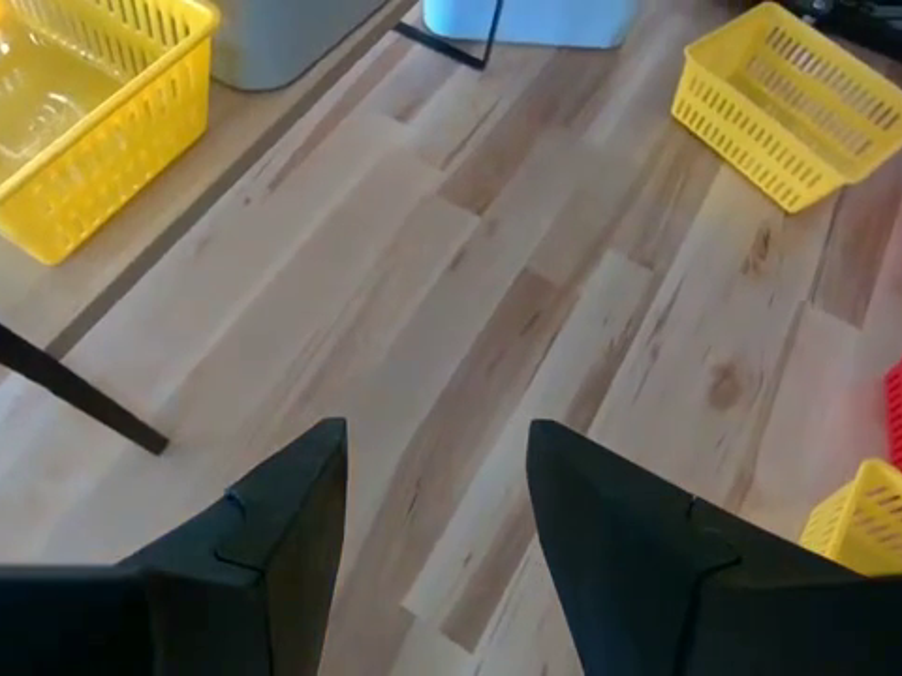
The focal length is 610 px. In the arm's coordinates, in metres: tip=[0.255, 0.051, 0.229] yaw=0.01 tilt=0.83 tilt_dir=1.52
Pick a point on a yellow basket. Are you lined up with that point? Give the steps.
Yellow basket: pixel (27, 102)
Going straight down, the gripper lands at: (383, 589)
Gap right in the picture ≈ -0.166 m
Gap up in the picture ≈ 0.183 m
Picture right, in the arm's axes = (cos(yaw), sin(yaw)) = (cos(0.01), sin(0.01)) = (1.000, 0.010)
Picture up, in the arm's axes = (-sin(yaw), cos(yaw)) = (-0.010, 1.000)
Move = gap right × picture right + gap up × picture up = -0.166 × (1.000, 0.010) + 0.183 × (-0.010, 1.000) = (-0.168, 0.181) m
New position = tip + move = (0.255, 0.051) + (-0.168, 0.181) = (0.087, 0.232) m
Distance to move = √((-0.168)² + 0.181²) = 0.247 m
Lined up (within 0.02 m)? 0.247 ≥ 0.02, so no
